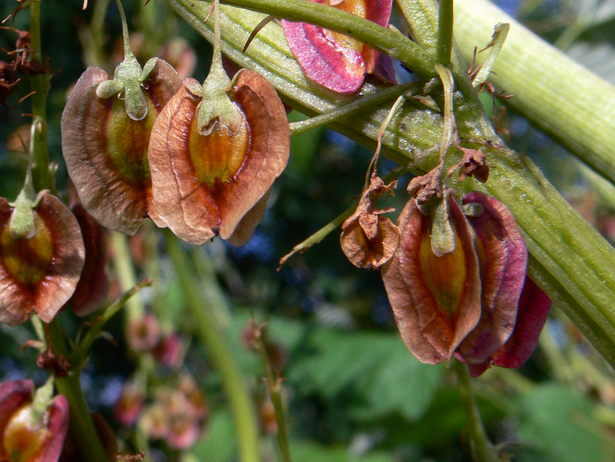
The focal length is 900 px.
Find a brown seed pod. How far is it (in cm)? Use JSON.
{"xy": [218, 161], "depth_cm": 5.2}
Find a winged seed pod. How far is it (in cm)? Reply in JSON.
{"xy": [117, 138], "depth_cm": 5.4}
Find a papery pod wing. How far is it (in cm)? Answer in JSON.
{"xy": [496, 277], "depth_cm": 5.0}
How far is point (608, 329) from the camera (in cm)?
5.0
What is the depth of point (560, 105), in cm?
6.6
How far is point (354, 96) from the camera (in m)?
0.052
